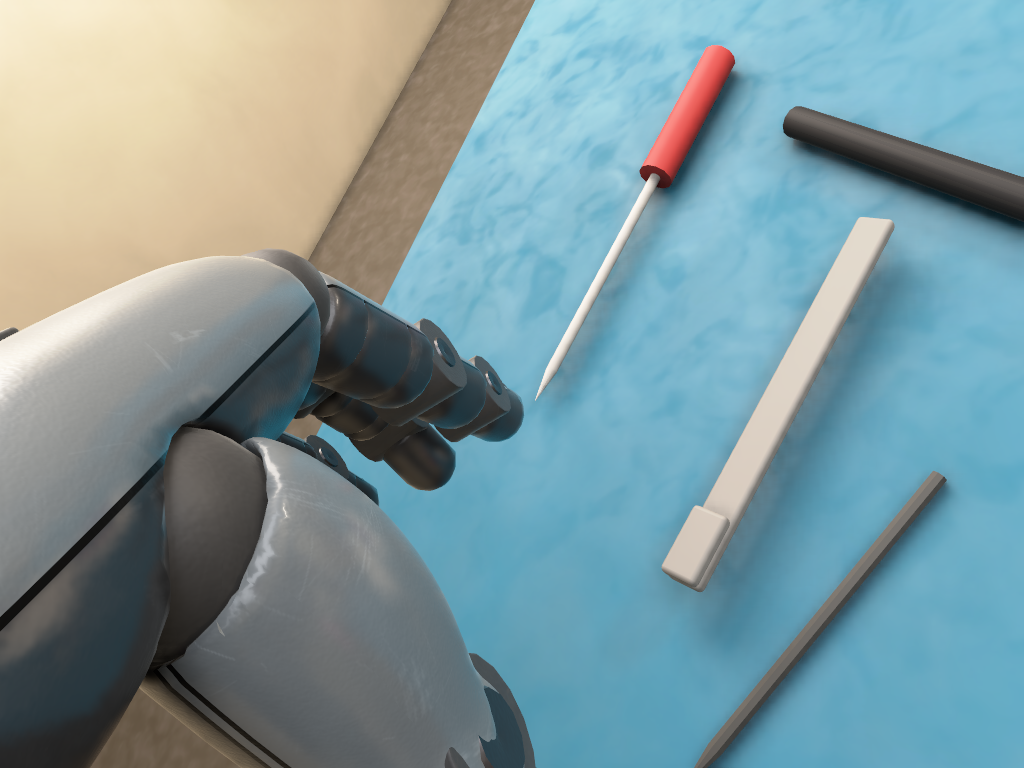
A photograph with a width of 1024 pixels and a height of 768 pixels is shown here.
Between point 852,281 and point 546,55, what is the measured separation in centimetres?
36.3

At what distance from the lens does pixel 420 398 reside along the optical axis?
6.80 inches

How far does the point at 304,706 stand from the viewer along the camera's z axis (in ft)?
0.28

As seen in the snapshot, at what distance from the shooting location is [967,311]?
336 mm

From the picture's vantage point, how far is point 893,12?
1.463 feet

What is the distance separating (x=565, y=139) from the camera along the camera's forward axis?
1.822ft

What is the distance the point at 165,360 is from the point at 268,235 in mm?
2142

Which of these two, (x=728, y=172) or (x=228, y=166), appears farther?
(x=228, y=166)

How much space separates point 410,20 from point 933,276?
2.37 m

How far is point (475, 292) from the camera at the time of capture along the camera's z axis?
52.4 cm

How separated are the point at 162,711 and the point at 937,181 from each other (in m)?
1.68

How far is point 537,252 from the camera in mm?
510

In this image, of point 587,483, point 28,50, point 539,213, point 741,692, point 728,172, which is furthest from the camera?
point 28,50

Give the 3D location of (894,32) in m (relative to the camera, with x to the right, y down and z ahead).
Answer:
(0.202, -0.186, 0.438)

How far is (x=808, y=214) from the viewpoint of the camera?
1.336 feet

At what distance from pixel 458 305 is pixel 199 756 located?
1308 mm

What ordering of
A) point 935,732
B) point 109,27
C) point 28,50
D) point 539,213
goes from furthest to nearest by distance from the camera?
1. point 109,27
2. point 28,50
3. point 539,213
4. point 935,732

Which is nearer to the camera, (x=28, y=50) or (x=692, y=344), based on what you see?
(x=692, y=344)

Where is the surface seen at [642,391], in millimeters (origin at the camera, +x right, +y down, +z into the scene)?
(64, 4, 408)

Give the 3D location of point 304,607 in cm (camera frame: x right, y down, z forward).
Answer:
(-2.1, 2.3, 8.4)

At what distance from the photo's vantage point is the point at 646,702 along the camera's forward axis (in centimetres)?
32.7

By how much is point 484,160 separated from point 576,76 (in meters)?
0.09

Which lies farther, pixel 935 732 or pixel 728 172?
pixel 728 172
